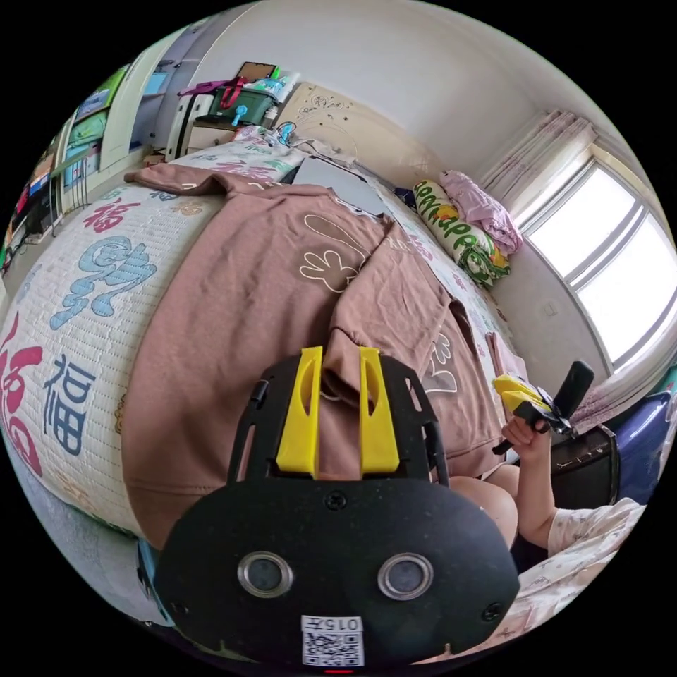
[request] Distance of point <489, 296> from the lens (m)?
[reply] 1.75
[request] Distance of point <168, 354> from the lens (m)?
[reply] 0.20
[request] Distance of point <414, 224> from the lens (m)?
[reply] 1.46
